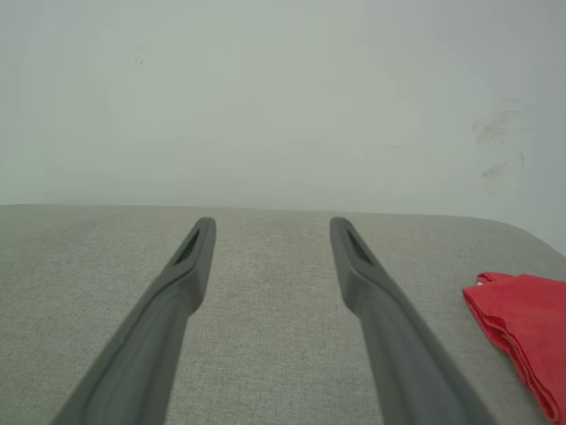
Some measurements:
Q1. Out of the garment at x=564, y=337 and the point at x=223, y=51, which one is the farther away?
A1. The point at x=223, y=51

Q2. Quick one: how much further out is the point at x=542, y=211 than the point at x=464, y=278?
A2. About 31.1 cm

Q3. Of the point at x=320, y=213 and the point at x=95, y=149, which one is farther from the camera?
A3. The point at x=95, y=149

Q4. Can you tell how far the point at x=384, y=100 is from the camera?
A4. About 58.5 cm

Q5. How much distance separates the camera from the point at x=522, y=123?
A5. About 57.6 cm

